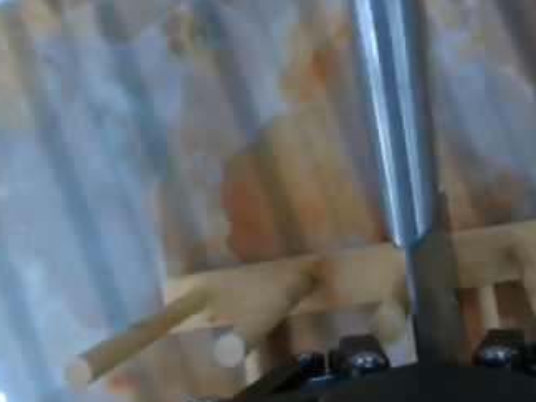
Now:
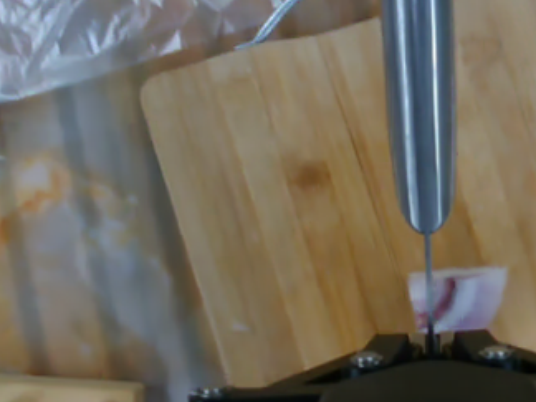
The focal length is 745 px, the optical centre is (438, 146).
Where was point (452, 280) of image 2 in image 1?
out of view
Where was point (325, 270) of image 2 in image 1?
out of view
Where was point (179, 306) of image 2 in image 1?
out of view
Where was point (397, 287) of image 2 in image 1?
out of view
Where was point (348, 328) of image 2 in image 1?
out of view
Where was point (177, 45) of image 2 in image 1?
out of view
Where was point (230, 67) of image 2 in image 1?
out of view
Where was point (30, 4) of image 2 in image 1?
out of view
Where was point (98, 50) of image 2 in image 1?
out of view
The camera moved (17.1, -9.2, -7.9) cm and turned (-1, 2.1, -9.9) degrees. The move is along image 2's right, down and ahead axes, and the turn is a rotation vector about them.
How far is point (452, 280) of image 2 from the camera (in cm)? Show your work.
Match in image 1: out of view, so can't triangulate
Estimated depth: about 34.2 cm
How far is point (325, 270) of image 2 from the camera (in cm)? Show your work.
Match in image 1: out of view, so can't triangulate
Estimated depth: about 37.0 cm
